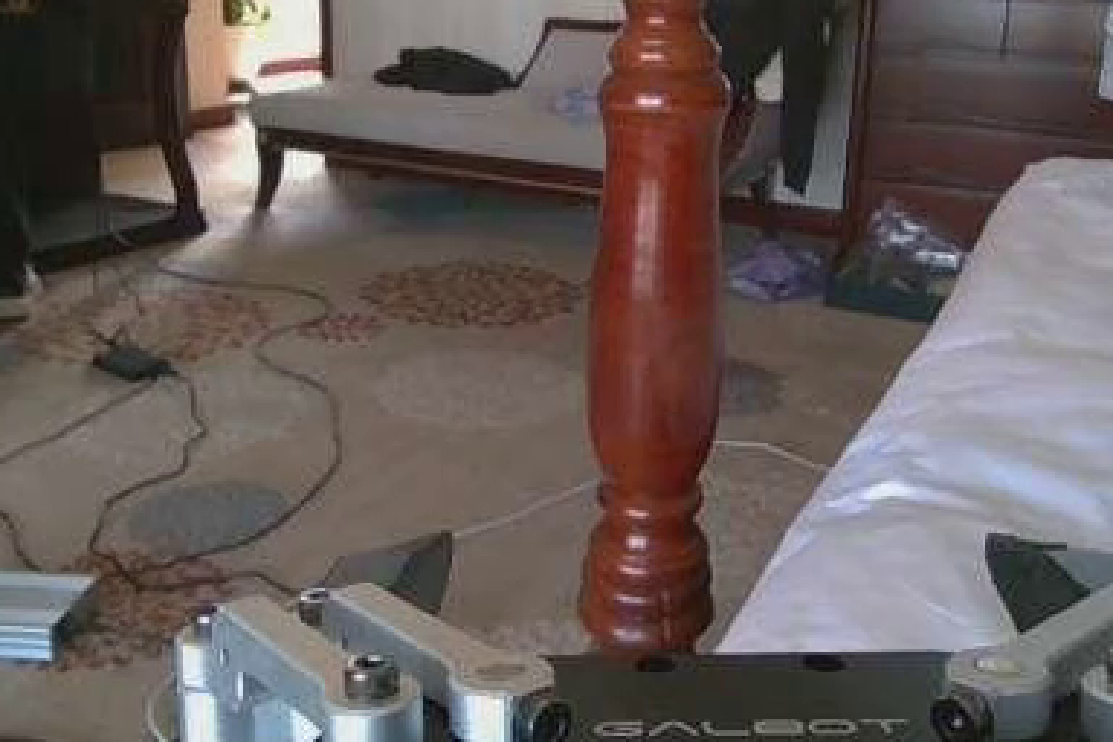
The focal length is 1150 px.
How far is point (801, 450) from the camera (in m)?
2.215
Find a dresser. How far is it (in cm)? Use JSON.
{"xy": [981, 68], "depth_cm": 309.8}
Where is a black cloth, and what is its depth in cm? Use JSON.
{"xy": [775, 4], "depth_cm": 292.7}
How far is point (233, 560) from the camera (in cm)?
170.8
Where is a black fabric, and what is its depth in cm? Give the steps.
Pixel: (433, 68)
Endpoints: (394, 64), (511, 79)
Size in pixels = √((511 - 394)² + (79 - 64)²) = 118 px
True size ≈ 42.0 cm
Depth = focal length × true size / size in pixels = 1150 × 42.0 / 118 = 409.3 cm
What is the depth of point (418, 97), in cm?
367.6
